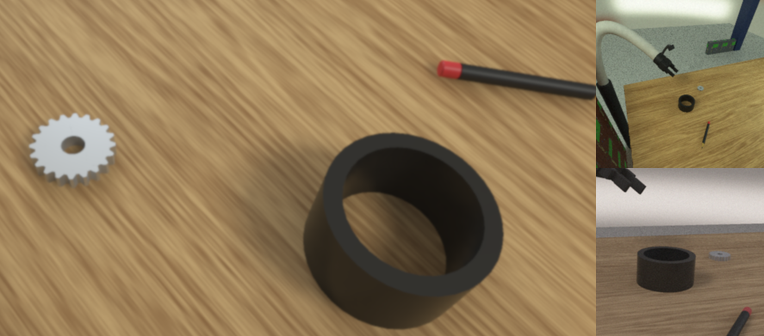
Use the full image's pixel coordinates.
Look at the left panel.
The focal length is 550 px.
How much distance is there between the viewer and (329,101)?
0.381m

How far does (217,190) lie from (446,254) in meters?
0.140

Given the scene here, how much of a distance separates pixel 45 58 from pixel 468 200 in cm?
27.6

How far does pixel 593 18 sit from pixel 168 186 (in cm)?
41.4

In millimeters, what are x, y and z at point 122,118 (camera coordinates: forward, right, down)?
(338, -109, -31)

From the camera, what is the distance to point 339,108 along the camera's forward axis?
0.380 meters

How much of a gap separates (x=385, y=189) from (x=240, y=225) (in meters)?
0.094

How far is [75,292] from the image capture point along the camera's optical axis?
0.273 metres

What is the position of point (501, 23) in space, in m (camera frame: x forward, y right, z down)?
(0.472, 0.172, -0.123)

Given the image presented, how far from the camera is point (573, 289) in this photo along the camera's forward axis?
33.5cm

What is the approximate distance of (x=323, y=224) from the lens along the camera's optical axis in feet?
0.906

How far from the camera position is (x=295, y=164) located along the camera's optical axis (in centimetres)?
34.5

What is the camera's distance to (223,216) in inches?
12.37

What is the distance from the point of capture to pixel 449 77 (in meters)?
0.414
